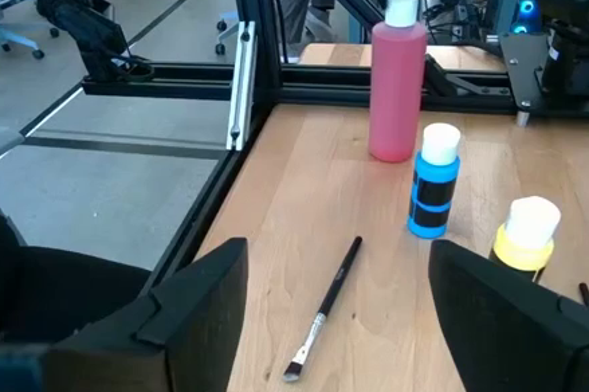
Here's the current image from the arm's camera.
With only leftward moves allowed in the camera's view, which of the paintbrush at x=325, y=308 or the blue bottle at x=435, y=184 should be moved to close the gap between them?
(A) the paintbrush
(B) the blue bottle
B
A sideways reach starts at the paintbrush at x=325, y=308 and ends at the blue bottle at x=435, y=184. Which image direction is that, left or right?
(A) left
(B) right
B
